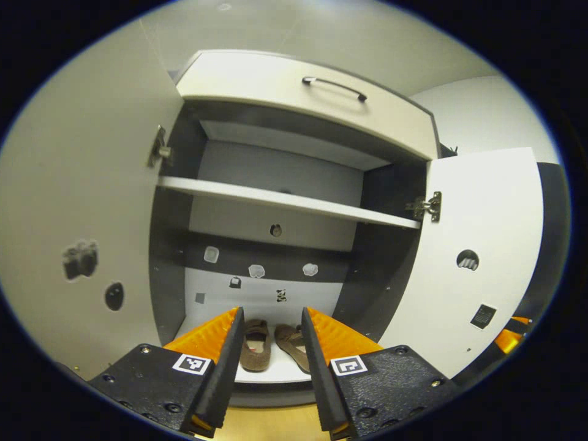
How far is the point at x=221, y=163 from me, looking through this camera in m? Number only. 0.461
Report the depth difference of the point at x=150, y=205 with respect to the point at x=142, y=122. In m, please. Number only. 0.074
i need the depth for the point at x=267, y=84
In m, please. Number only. 0.217
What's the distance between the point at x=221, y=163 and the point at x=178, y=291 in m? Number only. 0.392
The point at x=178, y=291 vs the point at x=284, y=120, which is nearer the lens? point at x=284, y=120
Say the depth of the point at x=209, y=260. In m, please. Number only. 0.482
